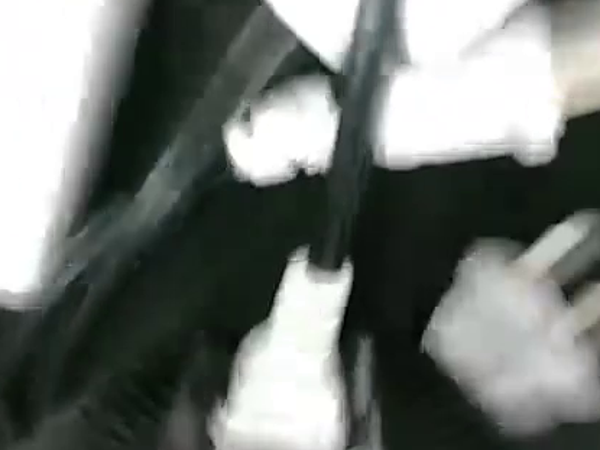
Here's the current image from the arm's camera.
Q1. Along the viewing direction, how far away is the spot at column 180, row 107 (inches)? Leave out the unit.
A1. 3.9

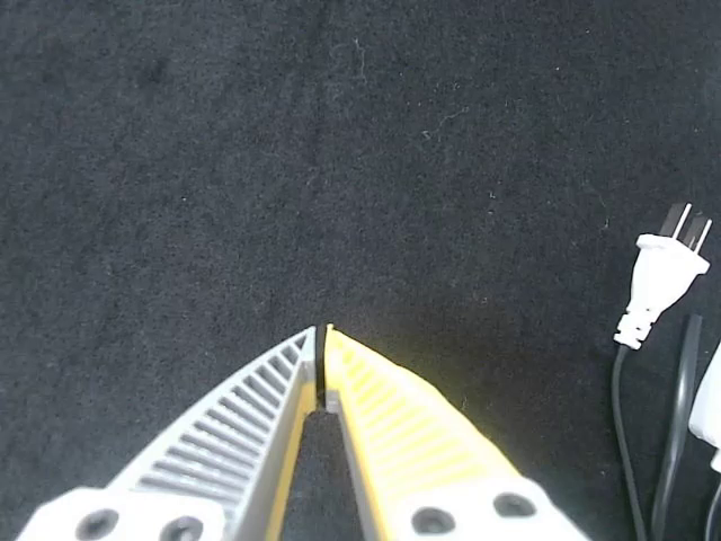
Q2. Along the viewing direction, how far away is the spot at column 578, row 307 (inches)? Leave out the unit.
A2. 7.1

